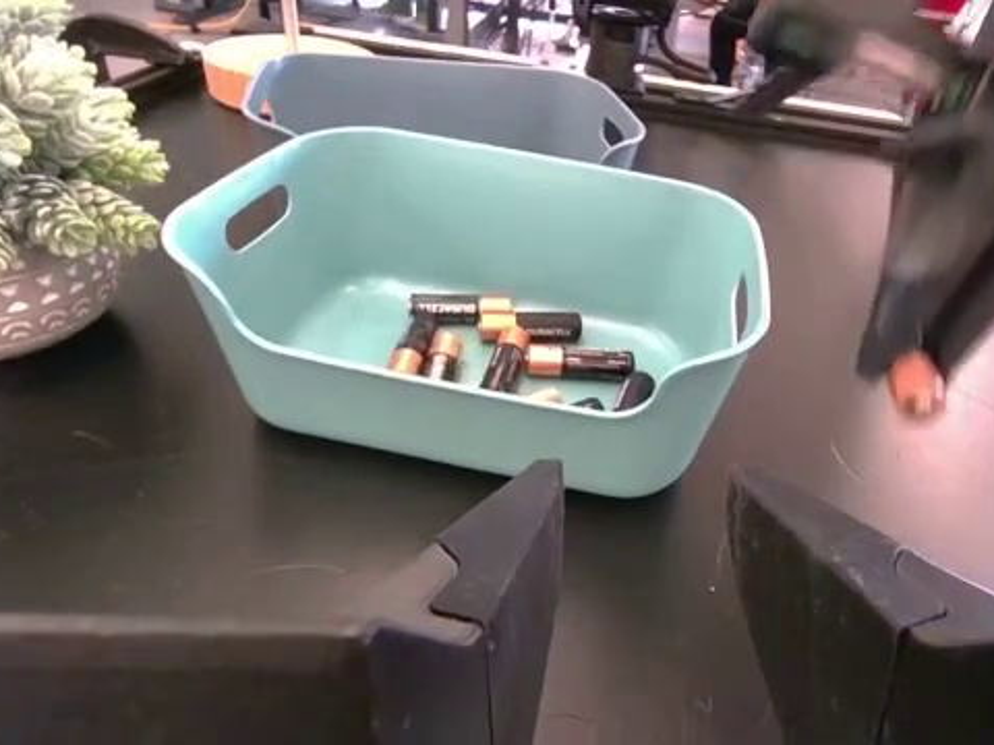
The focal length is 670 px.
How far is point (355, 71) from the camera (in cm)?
46.9
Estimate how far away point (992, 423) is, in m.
0.332
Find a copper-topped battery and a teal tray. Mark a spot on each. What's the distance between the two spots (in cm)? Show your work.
Copper-topped battery: pixel (551, 323), depth: about 34.8 cm
Teal tray: pixel (423, 214), depth: about 36.0 cm
Gap in the image plane: about 9.2 cm
Depth gap = 36.0 - 34.8 = 1.2 cm
Straight-line distance = sqrt(gap in the image plane^2 + depth gap^2) = sqrt(9.2^2 + 1.2^2) = 9.3 cm
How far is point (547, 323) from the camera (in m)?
0.348
